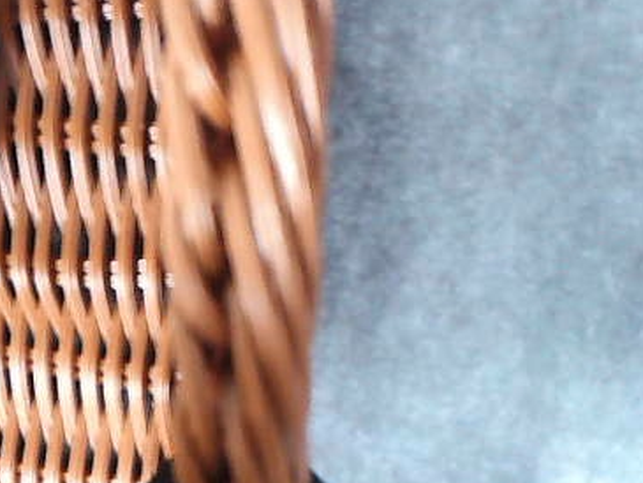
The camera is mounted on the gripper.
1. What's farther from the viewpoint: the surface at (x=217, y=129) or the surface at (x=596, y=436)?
The surface at (x=596, y=436).
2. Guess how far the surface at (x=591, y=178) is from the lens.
12.4 cm.
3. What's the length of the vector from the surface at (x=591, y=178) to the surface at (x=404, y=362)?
4.2 cm.
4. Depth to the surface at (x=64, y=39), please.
13.1 cm.
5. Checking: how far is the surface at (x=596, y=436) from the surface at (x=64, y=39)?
10.9 cm.
